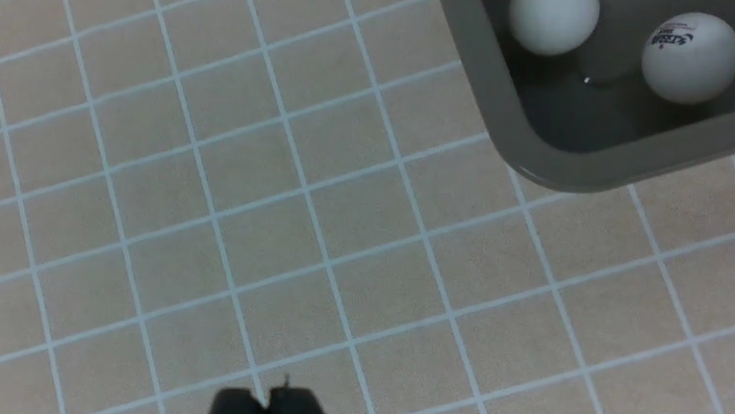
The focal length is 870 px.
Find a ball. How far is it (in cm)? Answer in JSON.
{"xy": [556, 7], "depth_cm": 39.6}
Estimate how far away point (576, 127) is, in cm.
41.2
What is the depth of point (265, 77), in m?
0.446
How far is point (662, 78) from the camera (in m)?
0.387
